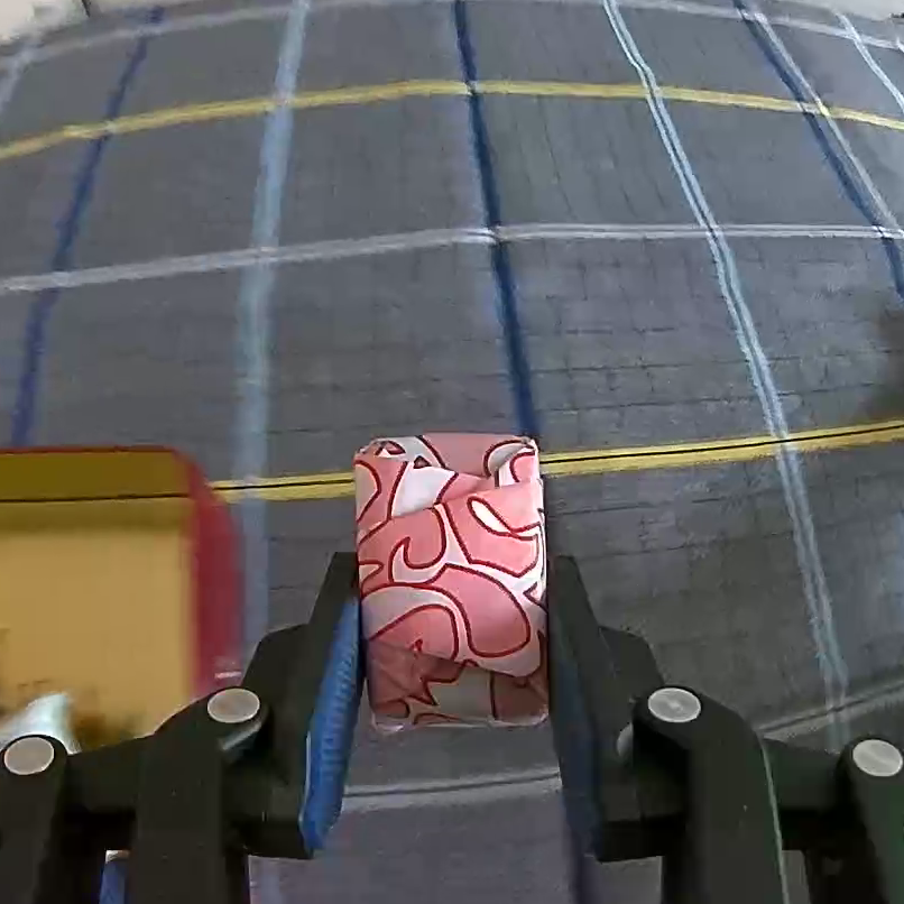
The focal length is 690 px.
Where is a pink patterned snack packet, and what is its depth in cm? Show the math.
Position in the image: (451, 580)
Endpoints: (447, 433), (458, 724)
Apparent span = √((458 − 447)² + (724 − 433)²) = 291 px
True span ≈ 4.8 cm
Depth = focal length × true span ÷ apparent span = 690 × 4.8 ÷ 291 = 11.4 cm
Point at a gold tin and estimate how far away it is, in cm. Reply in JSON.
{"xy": [11, 535], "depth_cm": 22.5}
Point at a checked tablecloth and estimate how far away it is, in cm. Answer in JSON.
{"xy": [348, 266], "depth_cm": 28.9}
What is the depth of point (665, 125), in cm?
34.3
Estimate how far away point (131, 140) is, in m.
0.329
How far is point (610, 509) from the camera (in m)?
0.241
